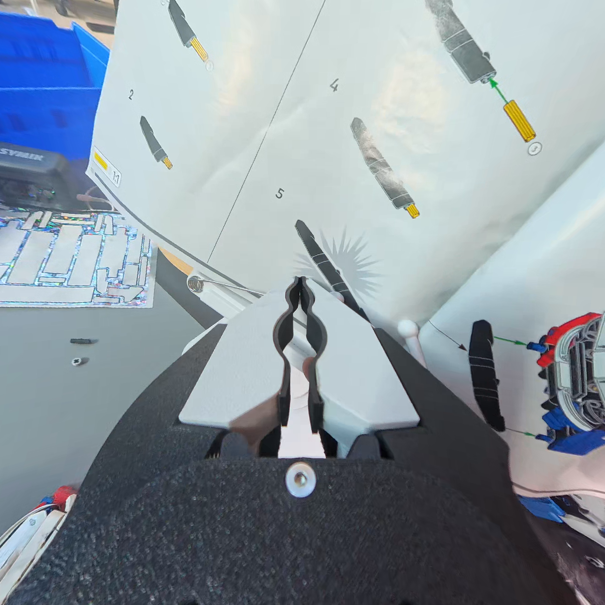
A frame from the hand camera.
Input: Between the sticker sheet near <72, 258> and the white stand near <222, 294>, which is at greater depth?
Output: the sticker sheet
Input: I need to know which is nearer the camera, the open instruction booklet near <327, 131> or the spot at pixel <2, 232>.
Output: the open instruction booklet near <327, 131>
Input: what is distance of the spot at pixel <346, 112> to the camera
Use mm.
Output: around 119 millimetres
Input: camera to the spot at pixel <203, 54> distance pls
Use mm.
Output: around 129 millimetres
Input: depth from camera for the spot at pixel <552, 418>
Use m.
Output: around 0.119 metres
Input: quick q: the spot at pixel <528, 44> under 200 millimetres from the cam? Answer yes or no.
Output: yes
